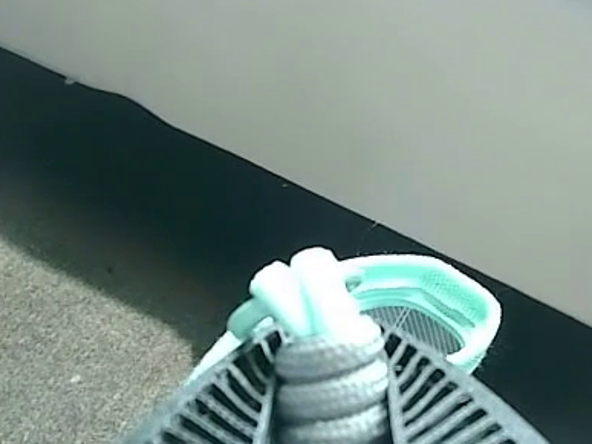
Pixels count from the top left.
The camera is separated from the point at (374, 91) by 41cm.
Of the point at (243, 42) and the point at (432, 52), the one in front from the camera's view is the point at (432, 52).
From where the picture was taken, the point at (42, 244) is about 45cm away.
